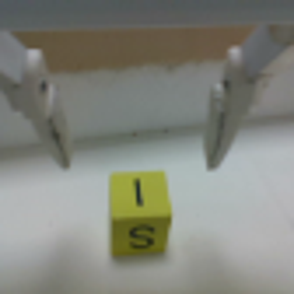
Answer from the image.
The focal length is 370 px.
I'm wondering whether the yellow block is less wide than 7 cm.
yep
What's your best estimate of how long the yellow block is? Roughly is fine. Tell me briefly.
4 cm.
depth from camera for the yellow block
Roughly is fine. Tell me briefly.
20 cm from the camera.
